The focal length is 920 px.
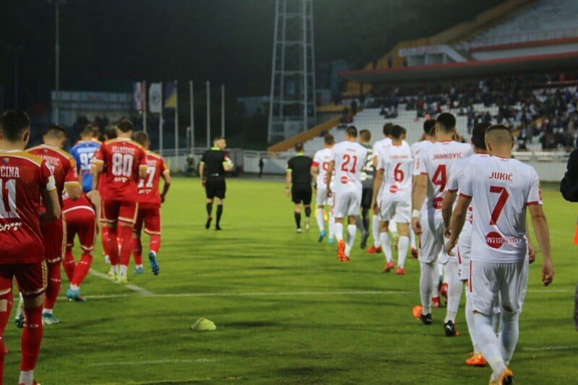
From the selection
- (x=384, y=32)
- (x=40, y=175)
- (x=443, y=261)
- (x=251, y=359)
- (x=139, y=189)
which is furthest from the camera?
(x=384, y=32)

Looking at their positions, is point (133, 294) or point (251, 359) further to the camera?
point (133, 294)

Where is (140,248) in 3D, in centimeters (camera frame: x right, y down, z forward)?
(-236, 90, 1462)

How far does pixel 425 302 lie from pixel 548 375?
2406 millimetres

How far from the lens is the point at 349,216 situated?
54.2 ft

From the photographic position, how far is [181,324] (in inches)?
400

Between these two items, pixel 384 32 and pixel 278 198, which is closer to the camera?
pixel 278 198

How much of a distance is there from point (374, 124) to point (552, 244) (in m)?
44.7

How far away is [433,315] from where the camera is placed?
10875 millimetres

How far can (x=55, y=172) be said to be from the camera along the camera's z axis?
336 inches

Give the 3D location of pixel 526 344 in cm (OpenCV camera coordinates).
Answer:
(237, 152, 916)

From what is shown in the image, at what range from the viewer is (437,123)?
9.64m

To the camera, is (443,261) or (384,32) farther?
(384,32)

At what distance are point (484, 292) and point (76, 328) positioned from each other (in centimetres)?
483

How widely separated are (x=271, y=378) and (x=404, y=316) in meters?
3.53

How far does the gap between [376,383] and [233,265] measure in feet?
28.6

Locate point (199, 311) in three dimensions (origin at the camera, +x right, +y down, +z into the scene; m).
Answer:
(-1.08, 1.43, 11.06)

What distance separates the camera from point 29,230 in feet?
21.8

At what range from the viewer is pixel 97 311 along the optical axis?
1108 cm

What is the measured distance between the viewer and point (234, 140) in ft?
250

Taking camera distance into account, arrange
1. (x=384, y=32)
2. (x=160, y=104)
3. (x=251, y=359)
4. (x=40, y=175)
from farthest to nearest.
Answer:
(x=384, y=32) → (x=160, y=104) → (x=251, y=359) → (x=40, y=175)

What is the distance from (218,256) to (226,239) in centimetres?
330

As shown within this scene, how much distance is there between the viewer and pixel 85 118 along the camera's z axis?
6719 centimetres
